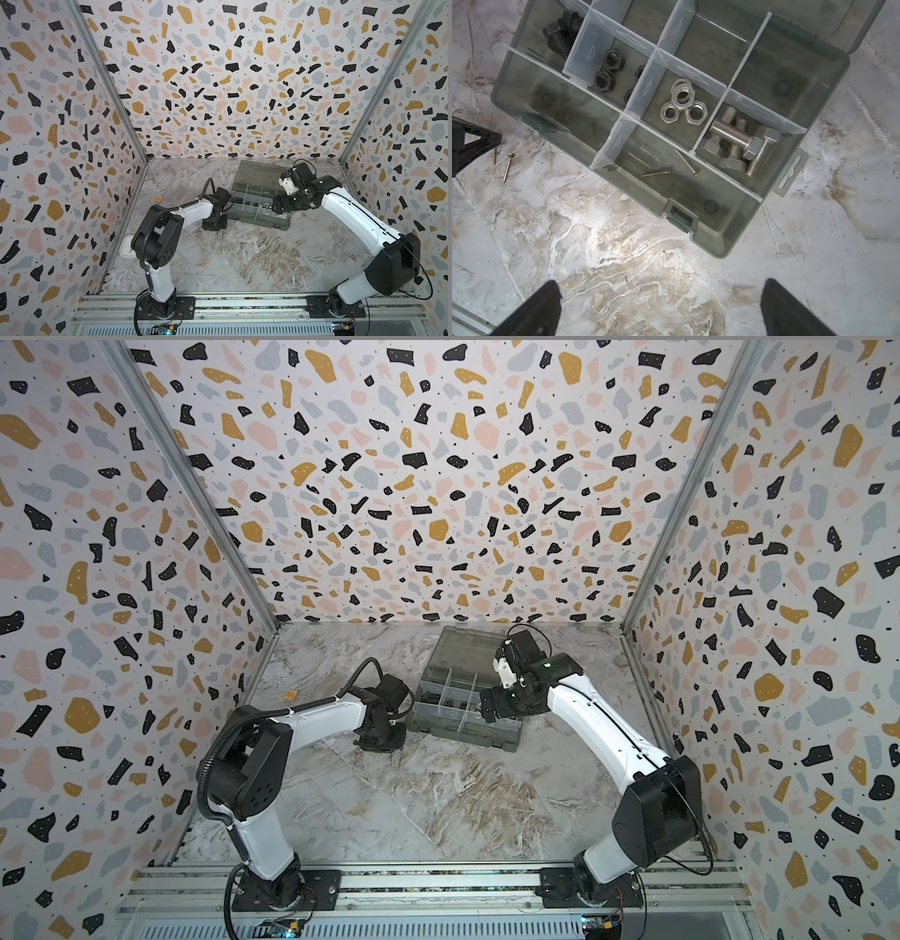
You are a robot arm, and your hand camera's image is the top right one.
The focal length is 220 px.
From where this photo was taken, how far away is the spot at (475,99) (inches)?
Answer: 11.2 in
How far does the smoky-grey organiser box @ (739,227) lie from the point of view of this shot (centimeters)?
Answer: 21.1 cm
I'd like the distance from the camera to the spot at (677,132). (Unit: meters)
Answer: 0.251 m
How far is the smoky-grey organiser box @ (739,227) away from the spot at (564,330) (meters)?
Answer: 0.280 m
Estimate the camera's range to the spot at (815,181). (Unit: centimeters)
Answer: 24.1 cm
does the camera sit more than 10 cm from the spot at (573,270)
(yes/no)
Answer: yes
